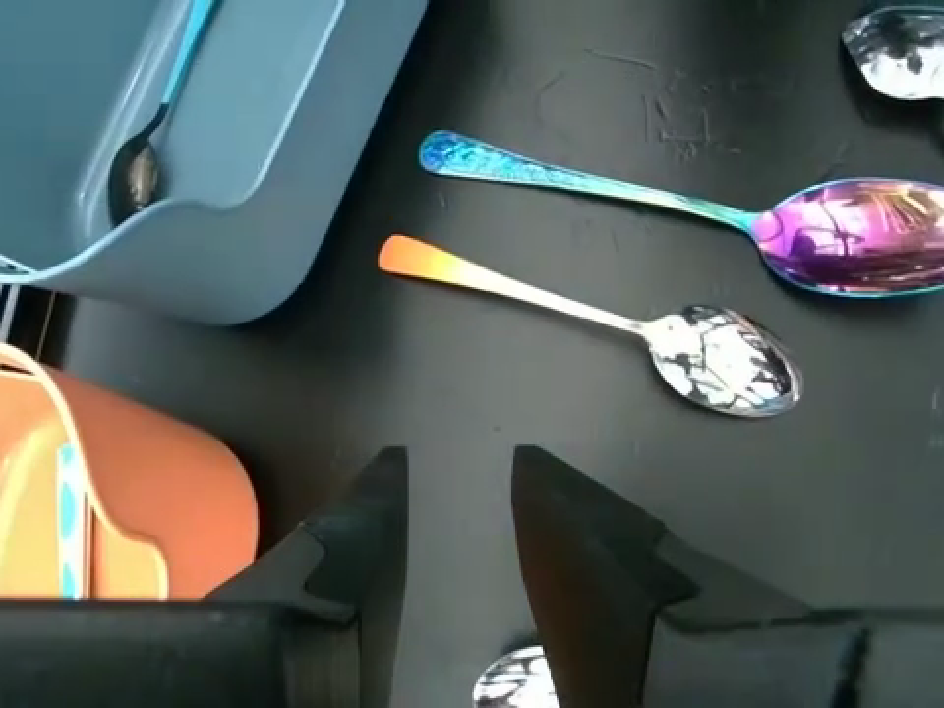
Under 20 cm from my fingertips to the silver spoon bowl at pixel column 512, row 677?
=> Yes
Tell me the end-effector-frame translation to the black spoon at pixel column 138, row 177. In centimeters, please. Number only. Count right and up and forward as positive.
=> (-14.5, 3.2, 24.2)
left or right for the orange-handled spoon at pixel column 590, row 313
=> right
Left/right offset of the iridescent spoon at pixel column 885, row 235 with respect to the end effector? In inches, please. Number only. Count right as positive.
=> 5.6
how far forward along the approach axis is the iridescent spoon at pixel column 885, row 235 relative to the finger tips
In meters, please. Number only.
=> 0.103
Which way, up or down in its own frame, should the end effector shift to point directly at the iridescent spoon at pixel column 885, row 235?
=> up
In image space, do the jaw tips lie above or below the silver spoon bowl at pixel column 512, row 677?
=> Above
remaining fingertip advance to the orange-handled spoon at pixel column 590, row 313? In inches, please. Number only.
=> 5.4
